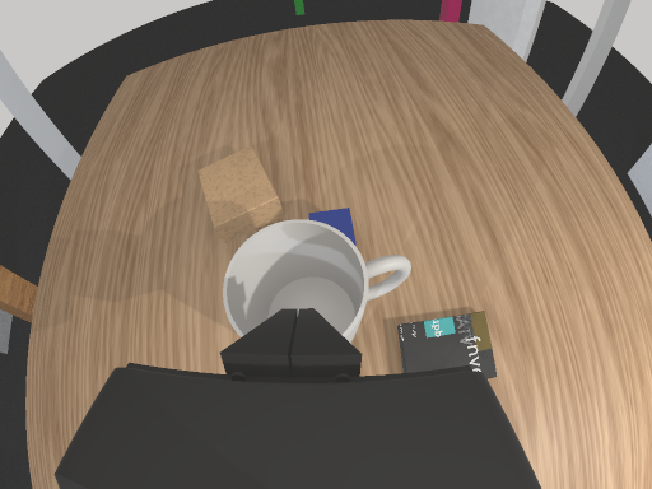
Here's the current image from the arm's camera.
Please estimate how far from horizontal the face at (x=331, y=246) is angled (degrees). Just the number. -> 88
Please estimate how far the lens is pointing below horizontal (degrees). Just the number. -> 62
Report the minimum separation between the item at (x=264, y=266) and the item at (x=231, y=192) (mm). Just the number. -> 65
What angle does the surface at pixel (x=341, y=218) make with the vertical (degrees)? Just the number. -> 90
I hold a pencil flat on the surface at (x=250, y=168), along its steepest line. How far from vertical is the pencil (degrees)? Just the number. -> 90
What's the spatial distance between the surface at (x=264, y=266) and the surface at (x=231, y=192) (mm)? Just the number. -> 100
